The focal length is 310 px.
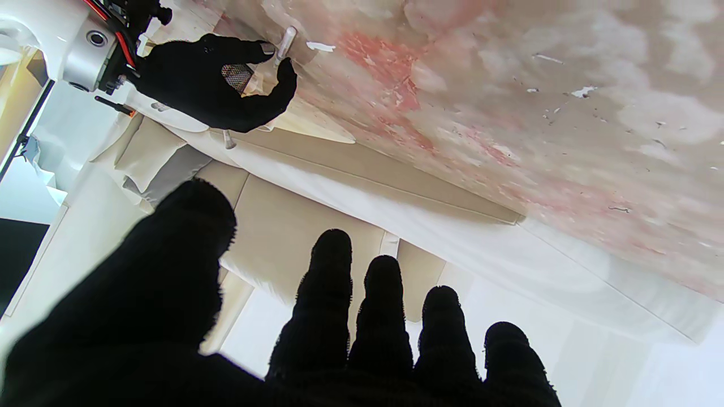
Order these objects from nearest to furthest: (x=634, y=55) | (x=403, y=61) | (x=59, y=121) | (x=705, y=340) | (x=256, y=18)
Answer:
(x=634, y=55) < (x=403, y=61) < (x=256, y=18) < (x=705, y=340) < (x=59, y=121)

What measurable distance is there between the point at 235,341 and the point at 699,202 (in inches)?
29.57

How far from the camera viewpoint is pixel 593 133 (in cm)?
18.8

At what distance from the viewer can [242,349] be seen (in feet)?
2.177

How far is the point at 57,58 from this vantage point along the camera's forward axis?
0.248 meters

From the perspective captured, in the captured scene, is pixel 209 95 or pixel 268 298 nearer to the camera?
pixel 209 95

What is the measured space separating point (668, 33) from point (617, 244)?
0.366m

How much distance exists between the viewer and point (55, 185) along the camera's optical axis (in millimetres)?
1369

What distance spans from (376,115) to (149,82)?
9.57 inches

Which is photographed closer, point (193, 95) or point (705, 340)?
point (193, 95)

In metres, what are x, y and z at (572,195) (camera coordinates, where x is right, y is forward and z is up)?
(0.208, 0.308, 0.013)

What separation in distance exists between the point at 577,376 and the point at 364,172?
47.5 centimetres

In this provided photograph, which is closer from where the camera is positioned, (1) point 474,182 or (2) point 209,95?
(2) point 209,95

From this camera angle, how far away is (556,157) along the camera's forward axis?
243 millimetres

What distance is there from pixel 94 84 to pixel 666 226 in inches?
20.02

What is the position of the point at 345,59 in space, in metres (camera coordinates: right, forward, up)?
(-0.017, 0.275, 0.133)

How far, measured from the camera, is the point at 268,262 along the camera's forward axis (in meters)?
0.653

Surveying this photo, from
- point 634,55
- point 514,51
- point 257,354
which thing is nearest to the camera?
point 634,55

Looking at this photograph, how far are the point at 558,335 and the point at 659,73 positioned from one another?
0.450m

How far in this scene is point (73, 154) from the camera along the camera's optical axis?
1.361 metres

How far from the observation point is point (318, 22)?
23.6 centimetres

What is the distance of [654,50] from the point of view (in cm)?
11.4

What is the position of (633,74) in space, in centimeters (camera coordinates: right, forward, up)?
(11.5, 13.0, 5.7)
